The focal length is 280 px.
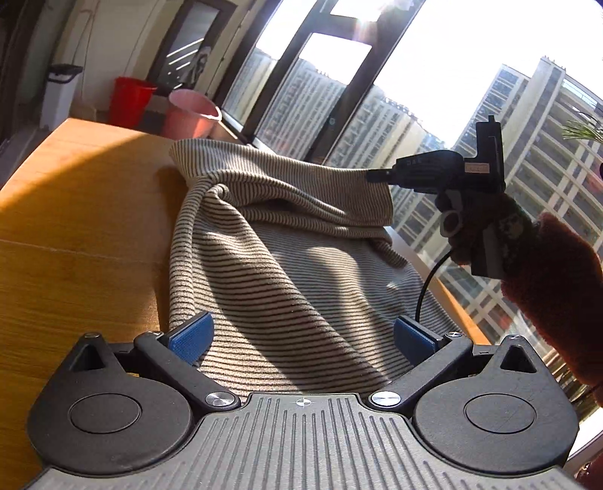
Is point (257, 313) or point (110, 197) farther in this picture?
point (110, 197)

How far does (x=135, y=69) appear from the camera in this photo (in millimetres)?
1589

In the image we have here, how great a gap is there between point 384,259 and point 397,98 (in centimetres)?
115.1

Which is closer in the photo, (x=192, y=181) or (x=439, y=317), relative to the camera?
(x=192, y=181)

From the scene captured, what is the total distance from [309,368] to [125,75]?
2432mm

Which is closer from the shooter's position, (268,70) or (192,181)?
(192,181)

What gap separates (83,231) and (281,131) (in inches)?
67.83

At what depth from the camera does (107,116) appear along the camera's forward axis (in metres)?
1.543

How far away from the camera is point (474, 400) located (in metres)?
0.054

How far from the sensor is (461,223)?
0.282 metres

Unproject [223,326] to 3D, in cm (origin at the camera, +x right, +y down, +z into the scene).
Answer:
(-4.7, 4.5, 15.8)

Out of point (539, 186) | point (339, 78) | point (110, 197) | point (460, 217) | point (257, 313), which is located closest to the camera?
point (257, 313)

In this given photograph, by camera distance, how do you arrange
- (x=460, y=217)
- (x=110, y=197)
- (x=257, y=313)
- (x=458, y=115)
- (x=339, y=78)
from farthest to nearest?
(x=339, y=78) → (x=458, y=115) → (x=460, y=217) → (x=110, y=197) → (x=257, y=313)

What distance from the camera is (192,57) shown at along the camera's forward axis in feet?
6.015

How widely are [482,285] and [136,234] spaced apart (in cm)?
113.4

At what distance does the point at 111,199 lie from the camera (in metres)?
0.202

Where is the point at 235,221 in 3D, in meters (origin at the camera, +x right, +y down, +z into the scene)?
(-0.053, -0.021, 0.217)

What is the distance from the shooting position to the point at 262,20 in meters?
1.818

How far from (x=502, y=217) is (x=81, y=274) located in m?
0.380

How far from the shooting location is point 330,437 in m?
0.051

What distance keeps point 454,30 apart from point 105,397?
5.266 ft

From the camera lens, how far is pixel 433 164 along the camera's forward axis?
28.4 centimetres

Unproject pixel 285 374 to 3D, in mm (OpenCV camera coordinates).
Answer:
(-10, 70, 148)
